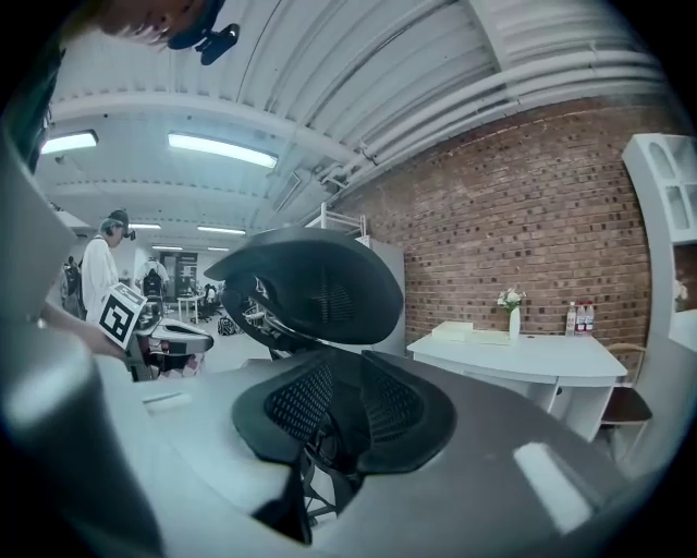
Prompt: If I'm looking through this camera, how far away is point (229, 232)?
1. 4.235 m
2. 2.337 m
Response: 1

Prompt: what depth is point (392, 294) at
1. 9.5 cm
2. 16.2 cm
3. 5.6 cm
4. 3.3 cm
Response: 2

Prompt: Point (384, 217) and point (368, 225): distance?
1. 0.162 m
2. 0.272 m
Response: 2

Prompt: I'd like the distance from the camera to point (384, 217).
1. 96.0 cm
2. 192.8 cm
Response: 2

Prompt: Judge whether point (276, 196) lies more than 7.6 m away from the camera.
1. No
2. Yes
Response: 1

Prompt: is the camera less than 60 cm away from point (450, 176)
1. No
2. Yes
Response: 1

